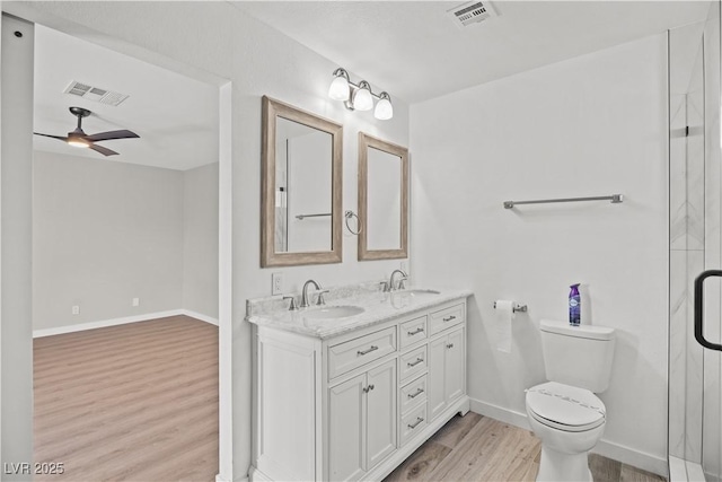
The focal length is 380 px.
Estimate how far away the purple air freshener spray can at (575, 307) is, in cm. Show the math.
Edges: (574, 284), (575, 326)
Actual span ≈ 25.3 cm
Apparent span = √((575 − 574)² + (326 − 284)²) = 42 px
Distance from the camera = focal length × actual span ÷ apparent span = 380 × 25.3 ÷ 42 = 228.9 cm
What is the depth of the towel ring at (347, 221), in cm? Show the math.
Edges: (349, 210), (353, 235)
Actual span ≈ 17.6 cm
Apparent span = √((353 − 349)² + (235 − 210)²) = 25 px
Distance from the camera = focal length × actual span ÷ apparent span = 380 × 17.6 ÷ 25 = 267.5 cm
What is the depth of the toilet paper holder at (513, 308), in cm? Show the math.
Edges: (492, 305), (528, 310)
Actual span ≈ 24.0 cm
Apparent span = √((528 − 492)² + (310 − 305)²) = 36 px
Distance from the camera = focal length × actual span ÷ apparent span = 380 × 24.0 ÷ 36 = 253.3 cm
